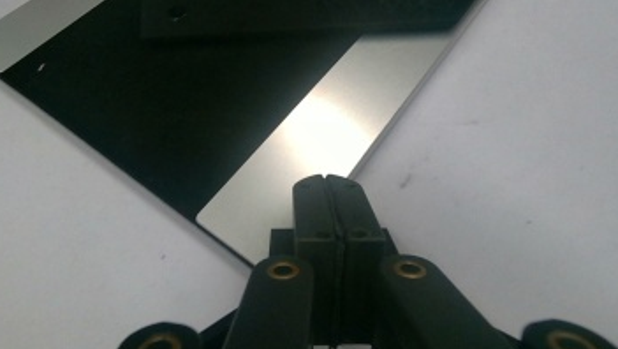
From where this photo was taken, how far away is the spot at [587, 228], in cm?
11.6
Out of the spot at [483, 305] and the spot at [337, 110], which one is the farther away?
spot at [337, 110]
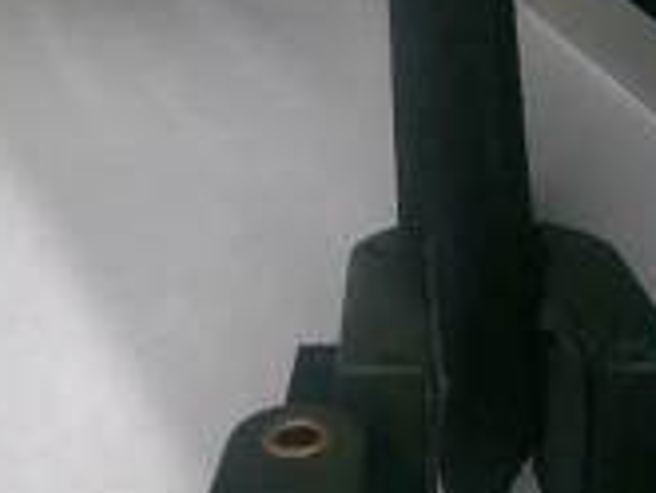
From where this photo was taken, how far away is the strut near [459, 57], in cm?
8.7
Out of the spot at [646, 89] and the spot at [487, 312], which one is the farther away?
spot at [646, 89]
